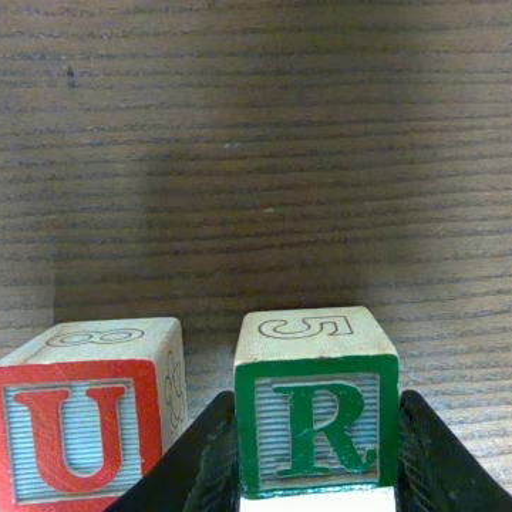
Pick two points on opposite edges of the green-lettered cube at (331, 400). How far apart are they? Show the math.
Physical span ≈ 2.8 cm
Endpoints: (236, 406), (398, 397)
Apparent span = √((398 − 236)² + (406 − 397)²) = 162 px
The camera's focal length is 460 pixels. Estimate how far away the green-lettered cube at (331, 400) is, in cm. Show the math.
Depth = focal length × physical span / apparent span = 460 × 2.8 / 162 = 8.0 cm
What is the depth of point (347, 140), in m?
0.112
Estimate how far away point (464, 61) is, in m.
0.113
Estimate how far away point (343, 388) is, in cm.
8.0
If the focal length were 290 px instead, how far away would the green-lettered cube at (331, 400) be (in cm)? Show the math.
Depth = focal length × physical span / apparent span = 290 × 2.8 / 162 = 5.0 cm
